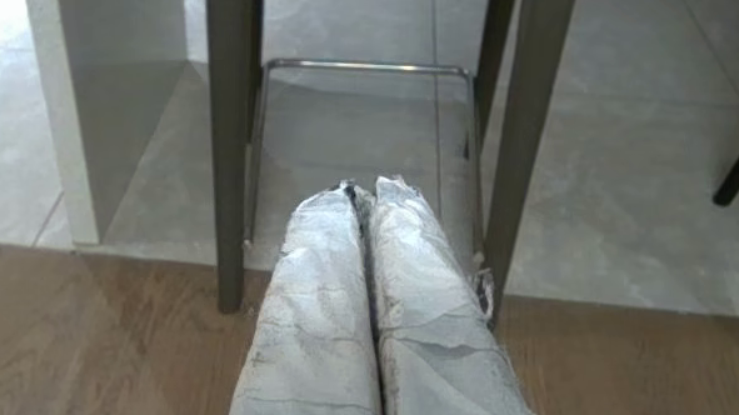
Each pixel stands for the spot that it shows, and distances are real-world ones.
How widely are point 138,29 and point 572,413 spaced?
33.09 inches

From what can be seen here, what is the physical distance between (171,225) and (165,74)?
0.371m

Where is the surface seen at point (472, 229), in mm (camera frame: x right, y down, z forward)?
(152, 35, 1263)

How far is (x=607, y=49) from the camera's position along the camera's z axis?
1.781m

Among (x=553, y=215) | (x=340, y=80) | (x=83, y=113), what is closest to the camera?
(x=83, y=113)

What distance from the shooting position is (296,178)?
1325 millimetres

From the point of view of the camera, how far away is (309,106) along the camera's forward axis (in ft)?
4.948

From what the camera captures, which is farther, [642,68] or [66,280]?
[642,68]

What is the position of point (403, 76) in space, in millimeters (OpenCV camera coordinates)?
(60, -252, 1621)

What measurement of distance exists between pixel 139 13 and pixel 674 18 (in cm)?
123.7

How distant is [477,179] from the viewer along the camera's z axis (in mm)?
1321

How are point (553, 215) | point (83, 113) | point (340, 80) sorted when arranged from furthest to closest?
point (340, 80), point (553, 215), point (83, 113)

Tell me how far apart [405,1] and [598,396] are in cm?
114.4

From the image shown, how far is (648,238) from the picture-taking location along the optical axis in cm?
128.3

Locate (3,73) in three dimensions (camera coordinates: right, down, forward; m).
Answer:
(-0.710, -0.262, 1.529)

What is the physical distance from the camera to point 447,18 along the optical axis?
185.8cm

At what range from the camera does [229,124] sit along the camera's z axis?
89.6 cm

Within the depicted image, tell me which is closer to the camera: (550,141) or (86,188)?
(86,188)

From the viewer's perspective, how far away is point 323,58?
65.66 inches

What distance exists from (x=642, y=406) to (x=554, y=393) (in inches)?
4.12

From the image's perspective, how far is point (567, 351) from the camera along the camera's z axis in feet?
3.533

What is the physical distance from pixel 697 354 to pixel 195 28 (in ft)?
3.808

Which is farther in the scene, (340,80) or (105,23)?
(340,80)
